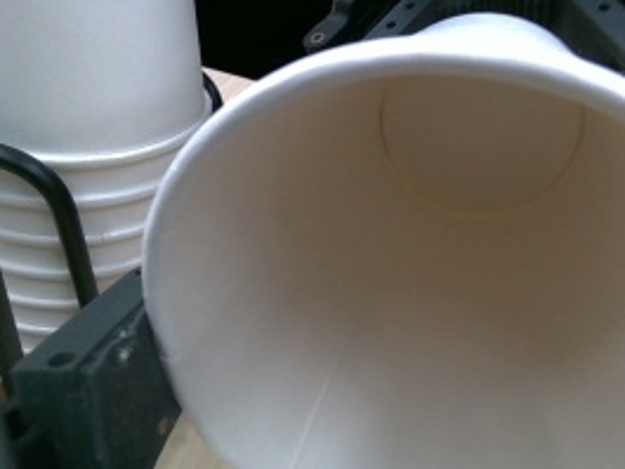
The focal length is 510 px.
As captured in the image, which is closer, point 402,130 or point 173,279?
point 173,279

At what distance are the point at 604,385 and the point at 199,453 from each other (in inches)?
7.16

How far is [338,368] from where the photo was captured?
99 mm

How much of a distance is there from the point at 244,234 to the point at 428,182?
3.13 inches

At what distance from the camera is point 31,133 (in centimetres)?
14.8

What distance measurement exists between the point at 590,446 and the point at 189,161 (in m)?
0.07

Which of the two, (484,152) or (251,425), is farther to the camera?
(484,152)

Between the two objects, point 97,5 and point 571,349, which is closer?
point 571,349

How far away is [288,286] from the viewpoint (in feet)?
0.32

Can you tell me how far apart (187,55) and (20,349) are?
0.10 metres

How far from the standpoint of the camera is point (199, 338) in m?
0.08

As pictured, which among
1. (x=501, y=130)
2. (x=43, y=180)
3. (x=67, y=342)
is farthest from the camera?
(x=43, y=180)

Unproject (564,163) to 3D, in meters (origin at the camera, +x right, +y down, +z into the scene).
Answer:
(0.061, -0.017, 0.117)

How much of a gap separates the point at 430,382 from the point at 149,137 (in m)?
0.11

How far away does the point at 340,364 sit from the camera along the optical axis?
0.329 feet

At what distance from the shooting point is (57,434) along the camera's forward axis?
0.06 meters

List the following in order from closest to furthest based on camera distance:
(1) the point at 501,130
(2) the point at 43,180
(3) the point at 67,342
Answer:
(3) the point at 67,342 → (1) the point at 501,130 → (2) the point at 43,180

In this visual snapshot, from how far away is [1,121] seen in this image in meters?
0.15

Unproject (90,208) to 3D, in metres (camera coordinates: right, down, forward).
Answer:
(-0.066, -0.008, 0.162)

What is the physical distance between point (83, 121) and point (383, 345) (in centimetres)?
10.3

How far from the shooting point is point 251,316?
88 mm

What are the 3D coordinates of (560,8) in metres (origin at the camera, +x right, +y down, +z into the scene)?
(0.077, -0.071, 0.152)

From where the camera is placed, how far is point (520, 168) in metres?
0.13
